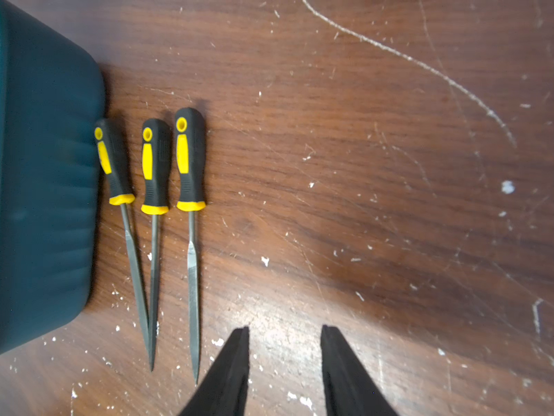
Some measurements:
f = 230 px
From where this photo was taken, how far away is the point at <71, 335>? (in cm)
That's 21.7 cm.
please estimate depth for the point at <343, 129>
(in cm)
I'd estimate 13.1 cm.
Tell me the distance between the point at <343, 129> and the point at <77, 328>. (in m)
About 0.282 m.
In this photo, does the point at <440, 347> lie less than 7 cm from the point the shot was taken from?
No
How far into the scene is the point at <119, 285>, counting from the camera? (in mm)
The point at <119, 285> sits about 194 mm away.
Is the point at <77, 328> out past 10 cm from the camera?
Yes
